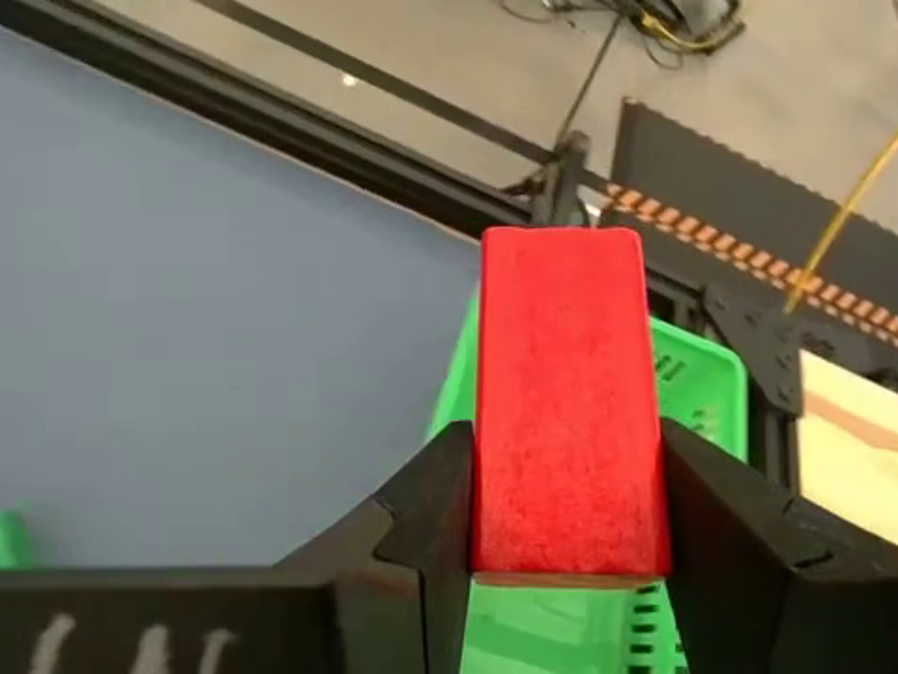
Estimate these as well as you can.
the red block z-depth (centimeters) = 9.2
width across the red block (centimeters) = 2.9
